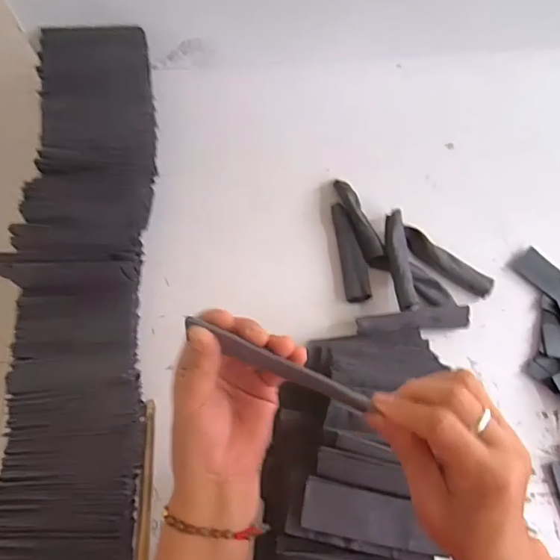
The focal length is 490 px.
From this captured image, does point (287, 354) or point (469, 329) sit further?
point (469, 329)

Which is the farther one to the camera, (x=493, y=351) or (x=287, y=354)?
(x=493, y=351)

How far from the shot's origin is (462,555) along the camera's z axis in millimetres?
291

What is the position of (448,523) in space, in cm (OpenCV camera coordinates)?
(9.8, 14.2, 28.6)

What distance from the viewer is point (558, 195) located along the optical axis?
0.740 m

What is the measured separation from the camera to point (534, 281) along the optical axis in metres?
0.707

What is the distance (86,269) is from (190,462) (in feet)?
1.276

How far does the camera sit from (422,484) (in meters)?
0.294

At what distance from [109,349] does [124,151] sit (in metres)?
0.269

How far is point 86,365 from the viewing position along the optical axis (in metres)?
0.629

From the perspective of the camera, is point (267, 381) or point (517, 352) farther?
point (517, 352)

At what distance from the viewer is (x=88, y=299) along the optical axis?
640mm

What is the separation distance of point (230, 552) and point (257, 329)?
156 mm

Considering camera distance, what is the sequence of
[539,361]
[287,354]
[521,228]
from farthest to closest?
[521,228] > [539,361] > [287,354]

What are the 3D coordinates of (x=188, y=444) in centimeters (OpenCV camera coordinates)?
(-6.2, 11.1, 33.1)

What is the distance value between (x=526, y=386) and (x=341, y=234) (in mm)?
323

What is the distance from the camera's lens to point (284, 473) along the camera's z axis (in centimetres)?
53.0

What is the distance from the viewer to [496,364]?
0.655m

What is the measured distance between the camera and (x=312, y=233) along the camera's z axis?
2.409ft

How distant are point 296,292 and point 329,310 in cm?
5.5

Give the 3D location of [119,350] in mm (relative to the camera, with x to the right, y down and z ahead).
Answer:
(-208, 92, 637)

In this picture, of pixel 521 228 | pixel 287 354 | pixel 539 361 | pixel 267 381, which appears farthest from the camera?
pixel 521 228

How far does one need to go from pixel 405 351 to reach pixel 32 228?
52.3 centimetres
